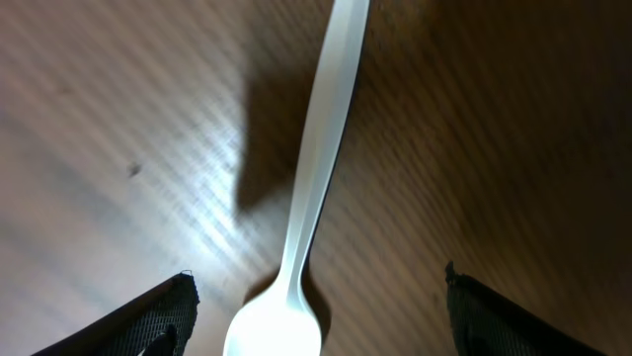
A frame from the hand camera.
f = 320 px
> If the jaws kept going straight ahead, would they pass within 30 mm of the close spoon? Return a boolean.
false
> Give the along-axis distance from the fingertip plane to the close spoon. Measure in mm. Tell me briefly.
Around 20 mm forward.
